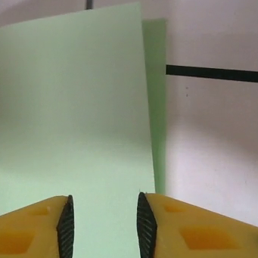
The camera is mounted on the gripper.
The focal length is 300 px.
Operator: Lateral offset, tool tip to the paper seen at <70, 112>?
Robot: left 1.6 centimeters
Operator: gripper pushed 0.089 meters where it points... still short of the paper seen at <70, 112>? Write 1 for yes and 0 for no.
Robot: 0
